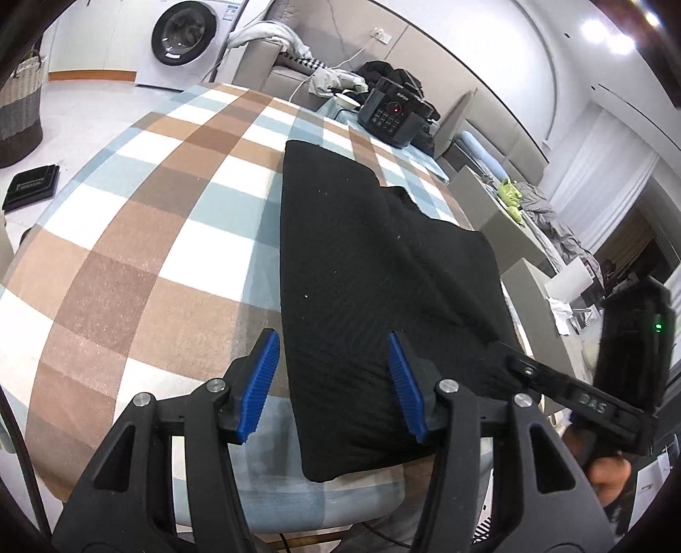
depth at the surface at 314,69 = 1.392 m.
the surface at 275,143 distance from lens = 0.372 m.
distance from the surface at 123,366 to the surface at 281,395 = 0.105 m.
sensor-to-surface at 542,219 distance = 2.113 m.
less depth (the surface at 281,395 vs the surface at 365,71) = The surface at 281,395.
